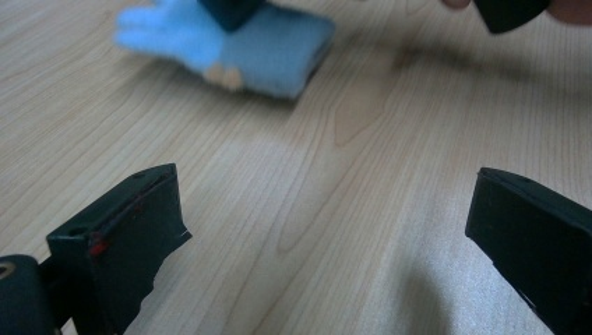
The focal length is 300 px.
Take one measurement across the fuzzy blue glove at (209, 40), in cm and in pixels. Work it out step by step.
Actual size ≈ 12.0 cm
Edge pixels: (118, 25), (320, 58)
Apparent size = √((320 − 118)² + (58 − 25)²) = 205 px
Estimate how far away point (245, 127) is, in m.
0.16
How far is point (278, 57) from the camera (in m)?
0.15
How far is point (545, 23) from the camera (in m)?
0.20
